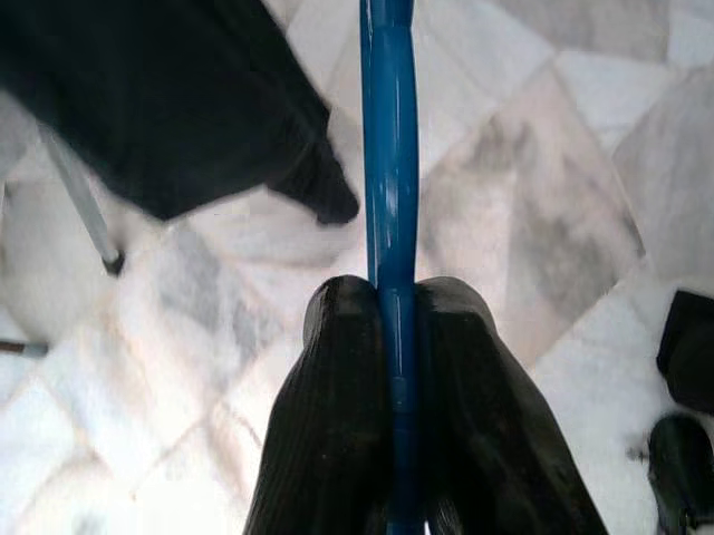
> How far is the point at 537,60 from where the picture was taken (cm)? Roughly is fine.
The point at 537,60 sits about 70 centimetres away.
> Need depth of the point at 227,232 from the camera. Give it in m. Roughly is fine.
Around 0.71 metres.
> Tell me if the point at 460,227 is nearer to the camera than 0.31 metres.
no
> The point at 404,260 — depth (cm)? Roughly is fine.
Estimated at 8 centimetres.
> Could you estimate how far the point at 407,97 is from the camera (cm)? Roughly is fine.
Roughly 9 centimetres.
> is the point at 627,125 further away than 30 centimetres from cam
yes
